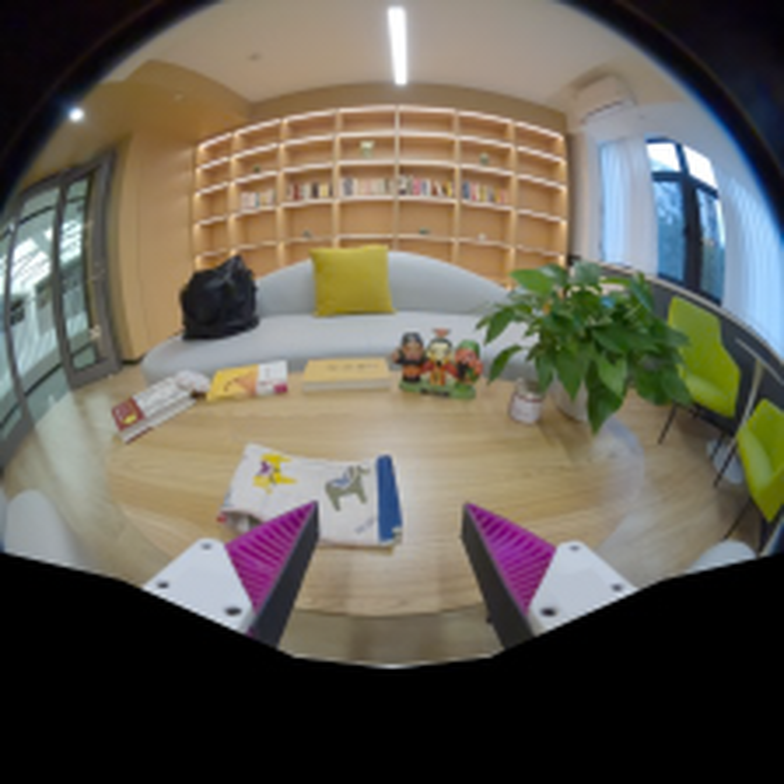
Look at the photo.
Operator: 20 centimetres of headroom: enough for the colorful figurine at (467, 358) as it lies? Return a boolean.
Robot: true
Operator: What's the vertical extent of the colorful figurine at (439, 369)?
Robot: 12.8 centimetres
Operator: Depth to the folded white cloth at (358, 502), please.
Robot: 39.8 centimetres
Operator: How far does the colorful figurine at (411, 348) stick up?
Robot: 11.4 centimetres
